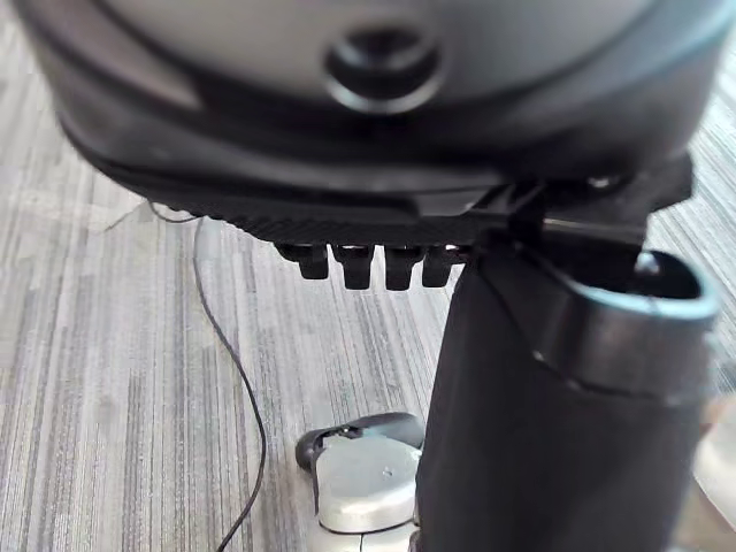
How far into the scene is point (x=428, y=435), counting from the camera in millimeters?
83 mm

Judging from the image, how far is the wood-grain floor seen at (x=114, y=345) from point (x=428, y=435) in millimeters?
789 mm

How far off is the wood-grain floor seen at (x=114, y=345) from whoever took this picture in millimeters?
664 mm

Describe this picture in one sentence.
A close-up from a robot-mounted camera shows blurry black robot parts with a row of short black tabs, above a grey streaked floor with a thin dark cable and a silver and black mechanical part.

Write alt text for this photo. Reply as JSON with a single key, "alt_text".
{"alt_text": "Black robot hardware seen up close over a grey streaked floor, with a thin dark cable on the left and a silver and black part below."}

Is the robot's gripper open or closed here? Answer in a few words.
Can't tell from this view

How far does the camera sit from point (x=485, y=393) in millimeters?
61 mm

